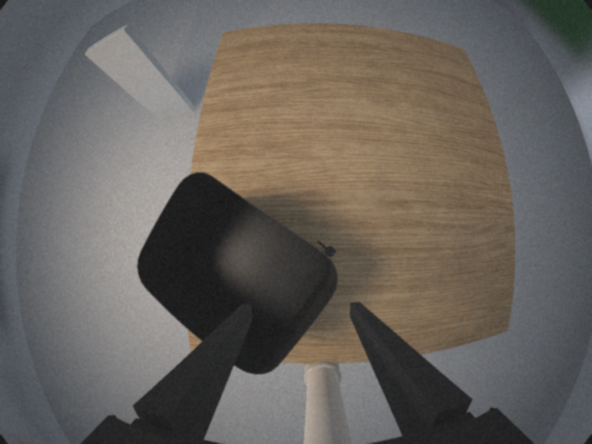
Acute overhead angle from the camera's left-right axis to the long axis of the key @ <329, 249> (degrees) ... 40
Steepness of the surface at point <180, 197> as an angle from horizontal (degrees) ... 90
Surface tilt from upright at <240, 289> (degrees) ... 90
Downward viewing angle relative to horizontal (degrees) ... 83
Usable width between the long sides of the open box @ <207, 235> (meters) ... 0.22
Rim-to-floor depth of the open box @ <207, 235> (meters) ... 0.20
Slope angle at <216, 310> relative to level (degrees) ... 90
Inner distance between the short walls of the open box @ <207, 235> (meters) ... 0.29
